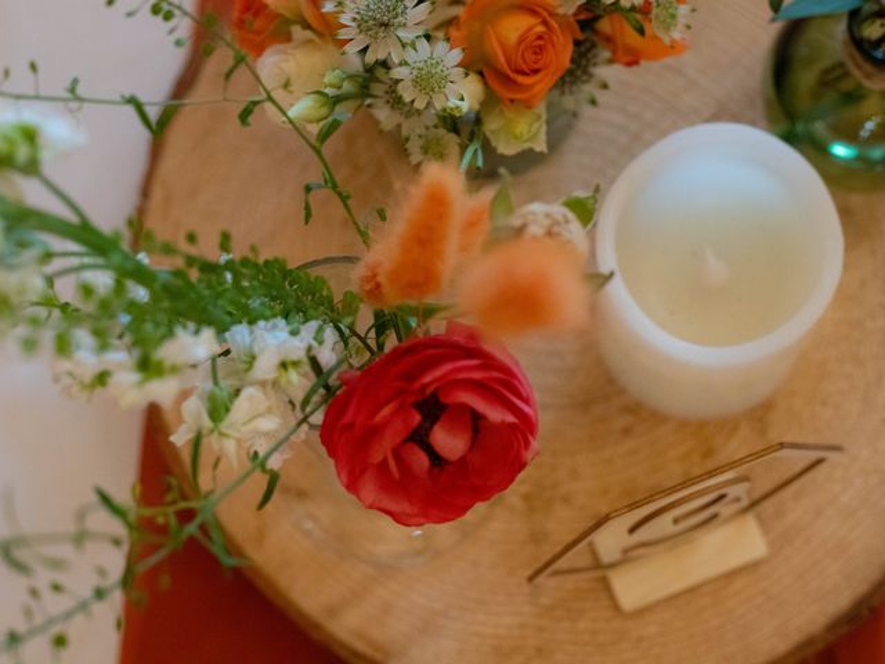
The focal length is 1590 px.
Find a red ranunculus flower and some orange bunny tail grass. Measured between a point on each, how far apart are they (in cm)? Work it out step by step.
Red ranunculus flower: pixel (432, 428), depth ≈ 39.4 cm
Orange bunny tail grass: pixel (425, 237), depth ≈ 35.8 cm
Offset across the image ≈ 4.5 cm
Depth offset = 39.4 − 35.8 = 3.6 cm
Straight-line distance = √(offset across the image² + depth offset²) = √(4.5² + 3.6²) = 5.8 cm
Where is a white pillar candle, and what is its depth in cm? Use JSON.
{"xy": [712, 267], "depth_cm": 50.4}
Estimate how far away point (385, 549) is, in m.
0.538
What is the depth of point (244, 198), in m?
0.575
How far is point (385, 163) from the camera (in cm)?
53.0
